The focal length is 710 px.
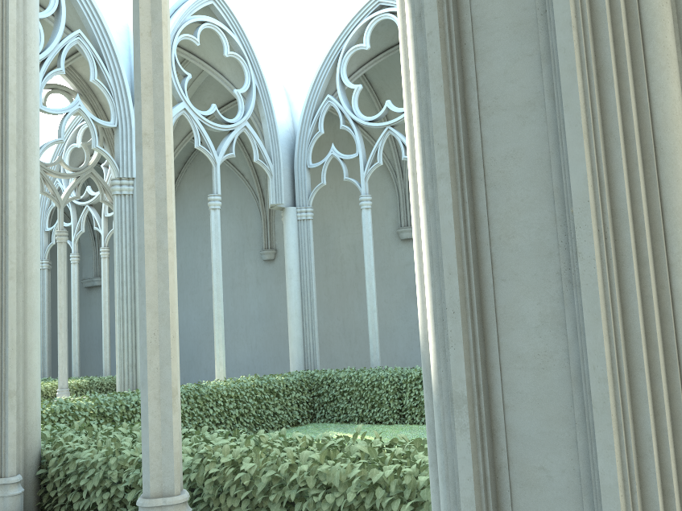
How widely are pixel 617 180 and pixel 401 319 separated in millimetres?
15653

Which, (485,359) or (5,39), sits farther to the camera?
(5,39)

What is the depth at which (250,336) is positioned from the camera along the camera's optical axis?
2048cm

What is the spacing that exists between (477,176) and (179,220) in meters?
21.2

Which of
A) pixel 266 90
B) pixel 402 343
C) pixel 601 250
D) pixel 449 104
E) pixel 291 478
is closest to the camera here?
pixel 601 250

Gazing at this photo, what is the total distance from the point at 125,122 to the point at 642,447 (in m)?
10.3

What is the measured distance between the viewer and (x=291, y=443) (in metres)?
4.28

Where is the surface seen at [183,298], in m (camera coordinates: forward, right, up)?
(22.30, -4.85, -1.32)

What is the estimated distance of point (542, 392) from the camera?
201 cm

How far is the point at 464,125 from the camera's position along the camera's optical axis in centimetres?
219

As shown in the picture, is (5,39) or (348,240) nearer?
(5,39)

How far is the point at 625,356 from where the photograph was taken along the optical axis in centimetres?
186

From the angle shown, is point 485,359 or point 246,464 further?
point 246,464

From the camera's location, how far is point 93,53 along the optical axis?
10.7 metres

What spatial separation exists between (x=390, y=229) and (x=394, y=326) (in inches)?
94.5

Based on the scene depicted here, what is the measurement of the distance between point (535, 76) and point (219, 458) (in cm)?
280

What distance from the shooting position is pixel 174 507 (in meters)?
3.27

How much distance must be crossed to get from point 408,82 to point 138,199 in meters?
1.54

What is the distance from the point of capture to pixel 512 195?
6.90 ft

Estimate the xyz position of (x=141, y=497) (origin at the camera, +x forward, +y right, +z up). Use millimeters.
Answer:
(3314, -912, -1108)

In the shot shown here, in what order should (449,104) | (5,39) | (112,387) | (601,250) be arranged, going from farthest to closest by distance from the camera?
(112,387), (5,39), (449,104), (601,250)

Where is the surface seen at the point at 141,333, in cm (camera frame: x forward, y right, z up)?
(339, -93, -37)

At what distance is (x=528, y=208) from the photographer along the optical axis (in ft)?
6.79
